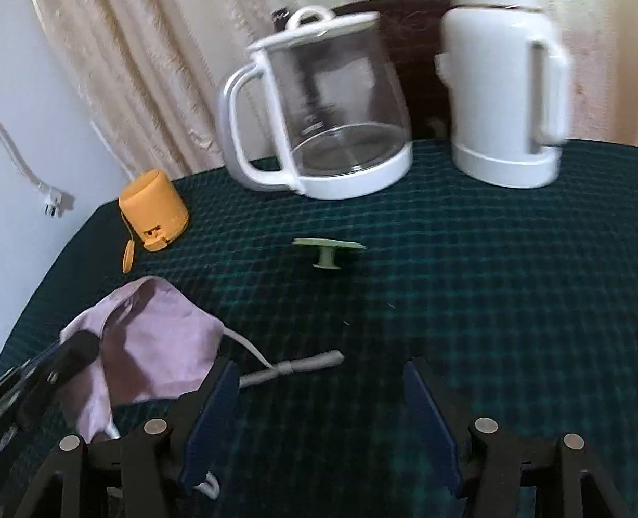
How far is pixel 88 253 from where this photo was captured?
0.448 m

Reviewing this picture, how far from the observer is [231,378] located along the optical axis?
105mm

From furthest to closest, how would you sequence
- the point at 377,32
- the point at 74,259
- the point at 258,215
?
the point at 74,259, the point at 258,215, the point at 377,32

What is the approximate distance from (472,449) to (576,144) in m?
0.445

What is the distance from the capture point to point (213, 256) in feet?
1.067

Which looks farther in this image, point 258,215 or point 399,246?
point 258,215

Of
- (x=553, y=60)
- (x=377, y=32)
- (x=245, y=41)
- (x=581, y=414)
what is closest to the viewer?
(x=581, y=414)

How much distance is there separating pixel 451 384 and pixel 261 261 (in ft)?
0.650

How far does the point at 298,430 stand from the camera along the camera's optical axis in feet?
0.572

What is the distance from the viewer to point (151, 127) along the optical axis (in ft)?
1.925

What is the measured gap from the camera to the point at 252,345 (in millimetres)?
230

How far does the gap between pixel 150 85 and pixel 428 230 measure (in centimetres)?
61.0

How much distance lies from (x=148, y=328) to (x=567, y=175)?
426mm

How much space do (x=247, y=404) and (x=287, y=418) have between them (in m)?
0.031

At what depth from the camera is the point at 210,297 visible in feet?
0.922

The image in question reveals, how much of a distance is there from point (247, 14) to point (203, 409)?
1.778ft

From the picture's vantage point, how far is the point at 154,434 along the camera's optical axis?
0.219ft

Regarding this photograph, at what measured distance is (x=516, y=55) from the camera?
193mm

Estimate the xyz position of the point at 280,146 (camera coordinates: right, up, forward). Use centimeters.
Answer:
(-3.9, 11.5, 31.0)

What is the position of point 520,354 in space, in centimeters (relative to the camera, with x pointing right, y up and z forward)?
(12.7, -5.8, 16.7)

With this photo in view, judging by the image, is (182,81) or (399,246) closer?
(399,246)

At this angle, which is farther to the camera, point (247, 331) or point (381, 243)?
point (381, 243)

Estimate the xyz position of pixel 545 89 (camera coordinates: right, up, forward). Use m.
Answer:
(0.190, 0.149, 0.193)
